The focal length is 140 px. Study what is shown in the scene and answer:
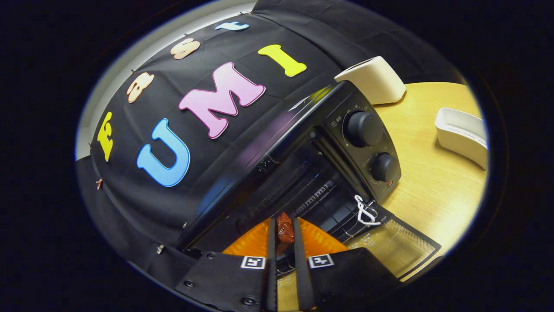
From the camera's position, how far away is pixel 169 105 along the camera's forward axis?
0.49 meters

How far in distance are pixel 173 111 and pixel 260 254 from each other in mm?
766

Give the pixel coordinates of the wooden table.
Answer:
[433,182]

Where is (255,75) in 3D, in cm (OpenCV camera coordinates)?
(-13.0, -49.3, 57.3)

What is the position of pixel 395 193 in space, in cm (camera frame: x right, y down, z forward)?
(17.6, 5.6, 15.9)

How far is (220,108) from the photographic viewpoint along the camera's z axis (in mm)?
570

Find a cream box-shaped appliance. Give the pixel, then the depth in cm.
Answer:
[375, 78], 26.3 cm

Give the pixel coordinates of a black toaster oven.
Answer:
[303,142]

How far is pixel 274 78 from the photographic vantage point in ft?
1.96

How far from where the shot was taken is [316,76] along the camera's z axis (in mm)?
644

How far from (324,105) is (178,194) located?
0.75 m

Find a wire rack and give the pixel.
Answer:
(320, 195)

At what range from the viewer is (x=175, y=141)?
534mm

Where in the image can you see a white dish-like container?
[463,134]

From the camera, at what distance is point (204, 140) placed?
0.57 metres

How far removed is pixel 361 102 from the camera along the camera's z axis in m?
0.10

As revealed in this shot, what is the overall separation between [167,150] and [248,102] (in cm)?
47.9

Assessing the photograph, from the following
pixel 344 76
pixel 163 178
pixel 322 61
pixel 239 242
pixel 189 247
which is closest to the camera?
pixel 239 242

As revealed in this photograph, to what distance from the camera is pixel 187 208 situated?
56.8 cm

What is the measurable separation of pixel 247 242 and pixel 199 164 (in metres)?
0.61

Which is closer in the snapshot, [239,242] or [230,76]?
[239,242]

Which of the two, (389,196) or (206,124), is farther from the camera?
(206,124)
